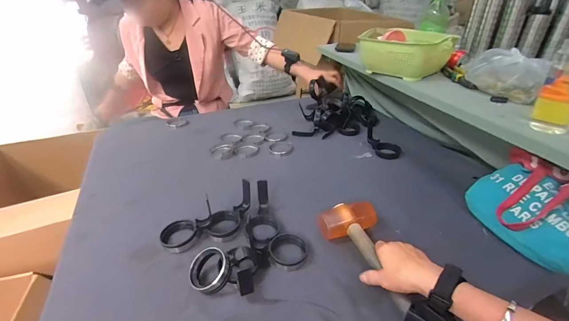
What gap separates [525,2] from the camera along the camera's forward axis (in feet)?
2.851

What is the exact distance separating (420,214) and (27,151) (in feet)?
4.963

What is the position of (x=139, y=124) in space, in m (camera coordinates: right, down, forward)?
(-0.508, -0.127, 1.062)

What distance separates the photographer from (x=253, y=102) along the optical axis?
2498 millimetres

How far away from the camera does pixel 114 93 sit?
1.406m

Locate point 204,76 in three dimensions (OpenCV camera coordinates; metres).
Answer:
(-0.308, -0.323, 1.169)

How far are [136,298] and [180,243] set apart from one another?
0.132 meters

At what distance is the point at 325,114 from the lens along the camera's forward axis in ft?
3.170

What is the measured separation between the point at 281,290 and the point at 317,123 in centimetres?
56.7

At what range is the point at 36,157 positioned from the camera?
4.223ft

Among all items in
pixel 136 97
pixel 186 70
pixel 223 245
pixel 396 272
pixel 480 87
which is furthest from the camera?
pixel 136 97

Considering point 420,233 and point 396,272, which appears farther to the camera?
point 420,233

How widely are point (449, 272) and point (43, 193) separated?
1.571 metres

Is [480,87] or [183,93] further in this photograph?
[183,93]

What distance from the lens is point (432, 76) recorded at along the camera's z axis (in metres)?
0.867

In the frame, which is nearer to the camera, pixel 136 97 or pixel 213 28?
pixel 213 28

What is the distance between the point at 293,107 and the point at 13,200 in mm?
1194

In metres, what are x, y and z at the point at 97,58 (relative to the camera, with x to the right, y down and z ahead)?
(-1.512, -0.829, 2.454)

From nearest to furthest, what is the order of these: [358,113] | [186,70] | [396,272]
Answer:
1. [396,272]
2. [358,113]
3. [186,70]

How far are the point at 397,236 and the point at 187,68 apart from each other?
95.4 centimetres

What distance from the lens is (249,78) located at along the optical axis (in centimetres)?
241.5

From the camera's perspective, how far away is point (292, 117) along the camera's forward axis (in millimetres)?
1097

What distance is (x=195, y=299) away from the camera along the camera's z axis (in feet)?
1.613
